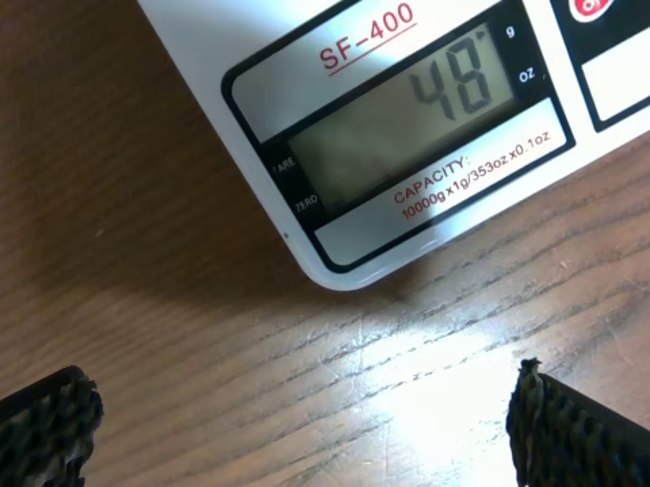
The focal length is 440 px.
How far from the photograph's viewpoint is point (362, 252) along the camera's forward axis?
0.11m

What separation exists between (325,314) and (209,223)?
44mm

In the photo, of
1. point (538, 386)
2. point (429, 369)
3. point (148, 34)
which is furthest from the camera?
point (429, 369)

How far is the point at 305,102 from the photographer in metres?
0.10

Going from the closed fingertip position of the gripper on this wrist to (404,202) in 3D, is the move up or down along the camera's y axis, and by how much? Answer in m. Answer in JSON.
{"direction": "up", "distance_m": 0.044}

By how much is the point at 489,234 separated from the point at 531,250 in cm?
1.4

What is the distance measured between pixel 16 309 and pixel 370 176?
0.11 metres

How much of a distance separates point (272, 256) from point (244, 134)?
40 millimetres

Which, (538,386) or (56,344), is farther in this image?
(56,344)

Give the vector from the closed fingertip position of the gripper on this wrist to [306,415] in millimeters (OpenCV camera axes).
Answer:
(-1, 21, 44)

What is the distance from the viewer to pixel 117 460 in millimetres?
140

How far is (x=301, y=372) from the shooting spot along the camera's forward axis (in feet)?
0.45

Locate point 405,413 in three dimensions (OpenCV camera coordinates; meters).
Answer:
(0.025, 0.054, 0.141)

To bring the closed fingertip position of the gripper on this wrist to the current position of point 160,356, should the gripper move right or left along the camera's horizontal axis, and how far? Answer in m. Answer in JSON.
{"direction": "left", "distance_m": 0.046}

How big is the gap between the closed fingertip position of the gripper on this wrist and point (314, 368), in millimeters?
42

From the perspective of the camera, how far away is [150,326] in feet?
0.43

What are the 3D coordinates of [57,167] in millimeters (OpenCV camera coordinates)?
(-76, -22, 121)

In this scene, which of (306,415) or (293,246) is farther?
(306,415)

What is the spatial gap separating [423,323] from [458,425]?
0.04 metres

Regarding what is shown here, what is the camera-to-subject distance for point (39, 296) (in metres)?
0.13

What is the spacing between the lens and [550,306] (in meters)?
0.14

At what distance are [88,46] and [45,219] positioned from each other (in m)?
0.05

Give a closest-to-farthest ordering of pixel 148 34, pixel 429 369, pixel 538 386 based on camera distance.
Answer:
pixel 538 386 → pixel 148 34 → pixel 429 369

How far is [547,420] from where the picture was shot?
88 millimetres

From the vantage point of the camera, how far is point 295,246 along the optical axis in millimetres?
110

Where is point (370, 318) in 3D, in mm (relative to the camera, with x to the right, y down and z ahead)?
(14, 23, 134)

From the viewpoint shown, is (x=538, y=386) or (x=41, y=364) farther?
(x=41, y=364)
